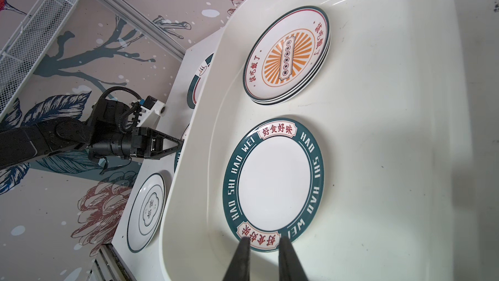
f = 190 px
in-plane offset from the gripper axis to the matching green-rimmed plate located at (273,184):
Right by 1.6 cm and down by 9.2 cm
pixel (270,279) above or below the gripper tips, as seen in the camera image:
Below
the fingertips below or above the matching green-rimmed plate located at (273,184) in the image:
Below
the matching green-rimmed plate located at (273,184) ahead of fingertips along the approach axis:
15.4 cm
